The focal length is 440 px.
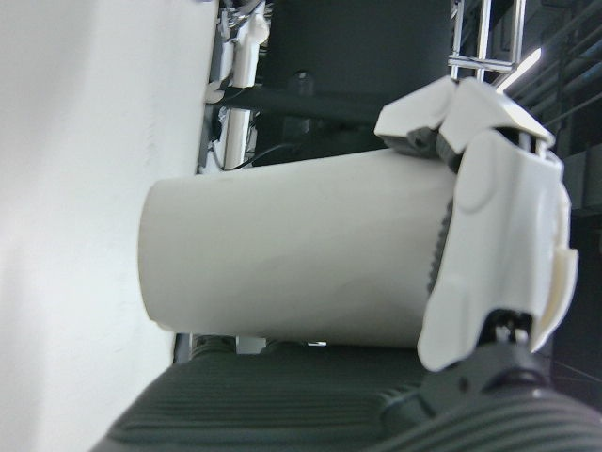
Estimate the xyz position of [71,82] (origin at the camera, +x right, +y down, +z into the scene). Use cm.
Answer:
(-11.4, -7.3, 21.6)

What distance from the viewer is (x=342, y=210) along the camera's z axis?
0.11 meters

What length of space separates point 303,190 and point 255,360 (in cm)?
4.4

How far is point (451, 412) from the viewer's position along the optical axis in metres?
0.07

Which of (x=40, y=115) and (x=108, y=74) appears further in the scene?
(x=108, y=74)

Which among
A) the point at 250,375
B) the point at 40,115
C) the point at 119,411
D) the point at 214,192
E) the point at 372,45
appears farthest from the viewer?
the point at 372,45

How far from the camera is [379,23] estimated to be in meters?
0.77

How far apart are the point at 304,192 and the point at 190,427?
2.38 inches

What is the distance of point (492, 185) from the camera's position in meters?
0.07

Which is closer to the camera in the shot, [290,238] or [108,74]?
[290,238]

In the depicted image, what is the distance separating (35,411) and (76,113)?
0.502ft

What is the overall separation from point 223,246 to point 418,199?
0.05 m

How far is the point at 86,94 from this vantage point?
0.759ft

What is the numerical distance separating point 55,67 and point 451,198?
0.19 m

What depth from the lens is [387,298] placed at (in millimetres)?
105

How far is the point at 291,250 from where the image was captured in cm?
11.0

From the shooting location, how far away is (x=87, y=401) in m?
0.28

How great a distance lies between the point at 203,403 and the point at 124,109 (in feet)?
0.80

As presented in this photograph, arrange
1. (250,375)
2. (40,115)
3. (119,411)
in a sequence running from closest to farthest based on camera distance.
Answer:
(250,375), (40,115), (119,411)

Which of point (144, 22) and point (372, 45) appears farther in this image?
point (372, 45)

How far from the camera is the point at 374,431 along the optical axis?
7.7 cm

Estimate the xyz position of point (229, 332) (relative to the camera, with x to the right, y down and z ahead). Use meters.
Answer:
(-0.021, 0.030, 0.126)

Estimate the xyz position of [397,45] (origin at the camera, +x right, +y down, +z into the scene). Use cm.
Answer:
(16.6, -32.0, 76.0)
